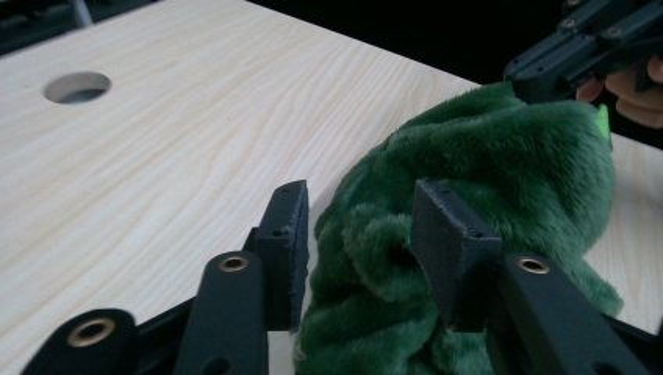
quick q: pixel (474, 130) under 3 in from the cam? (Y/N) N
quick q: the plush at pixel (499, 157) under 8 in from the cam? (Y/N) Y
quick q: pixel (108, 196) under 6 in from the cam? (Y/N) N
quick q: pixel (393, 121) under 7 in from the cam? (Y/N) N
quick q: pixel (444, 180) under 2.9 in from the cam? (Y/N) N
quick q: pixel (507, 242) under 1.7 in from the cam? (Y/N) N
